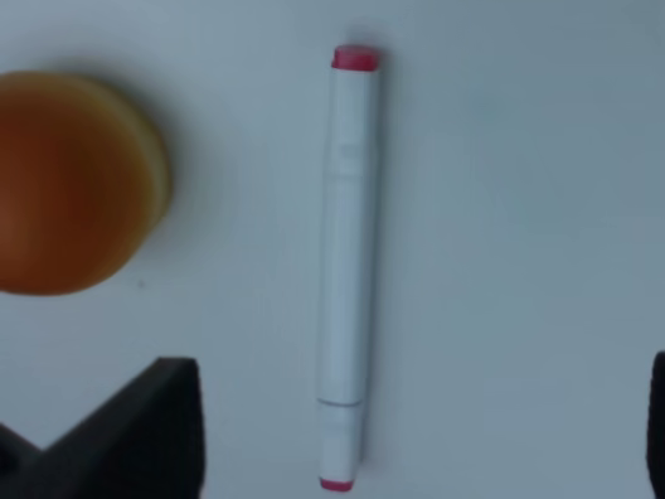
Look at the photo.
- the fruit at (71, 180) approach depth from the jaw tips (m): 0.09
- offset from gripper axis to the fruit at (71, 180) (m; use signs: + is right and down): (-0.09, +0.00)
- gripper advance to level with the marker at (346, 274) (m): 0.11
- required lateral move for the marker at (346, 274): left
